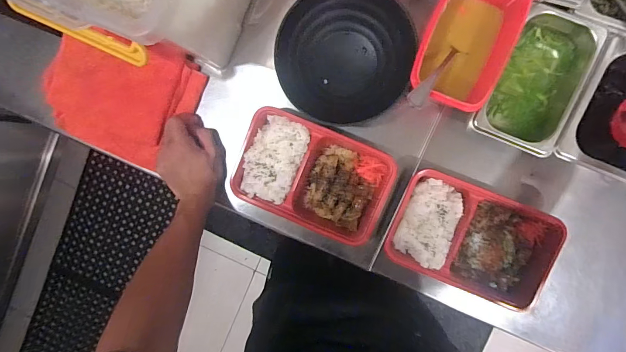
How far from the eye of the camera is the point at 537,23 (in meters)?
0.460

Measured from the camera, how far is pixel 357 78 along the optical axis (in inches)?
20.11

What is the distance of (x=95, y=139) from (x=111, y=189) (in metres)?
0.983

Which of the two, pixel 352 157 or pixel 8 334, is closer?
pixel 352 157

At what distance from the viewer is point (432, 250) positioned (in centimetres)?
49.0

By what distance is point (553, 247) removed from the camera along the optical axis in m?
0.476

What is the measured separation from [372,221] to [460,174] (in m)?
0.160

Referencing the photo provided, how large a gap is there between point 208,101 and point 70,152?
1.084 metres

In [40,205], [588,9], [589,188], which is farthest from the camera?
[40,205]

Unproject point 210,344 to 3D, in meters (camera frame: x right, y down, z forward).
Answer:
(-0.407, 0.666, 1.374)

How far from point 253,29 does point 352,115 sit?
0.320m

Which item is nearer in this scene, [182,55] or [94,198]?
[182,55]

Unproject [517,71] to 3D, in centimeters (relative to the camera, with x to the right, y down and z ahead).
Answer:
(27.8, -14.1, 47.1)

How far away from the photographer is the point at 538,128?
468mm

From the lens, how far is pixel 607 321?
1.695 ft

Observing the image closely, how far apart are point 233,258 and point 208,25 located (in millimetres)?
1109

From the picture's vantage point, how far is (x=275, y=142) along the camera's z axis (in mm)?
507

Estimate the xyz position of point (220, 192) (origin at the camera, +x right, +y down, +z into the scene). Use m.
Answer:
(-0.146, 0.026, 0.545)

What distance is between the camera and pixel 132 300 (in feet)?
1.216

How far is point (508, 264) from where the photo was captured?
1.648ft

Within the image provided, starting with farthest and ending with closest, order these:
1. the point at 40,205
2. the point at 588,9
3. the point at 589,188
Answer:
the point at 40,205 → the point at 589,188 → the point at 588,9

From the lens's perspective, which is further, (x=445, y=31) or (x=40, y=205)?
(x=40, y=205)

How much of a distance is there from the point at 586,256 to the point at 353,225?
0.348m
